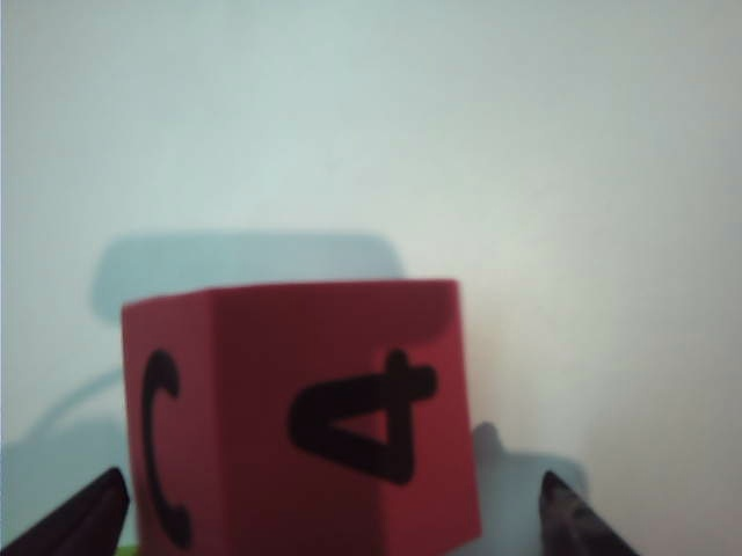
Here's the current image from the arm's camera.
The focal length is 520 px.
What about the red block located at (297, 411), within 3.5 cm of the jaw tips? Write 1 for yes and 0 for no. 1
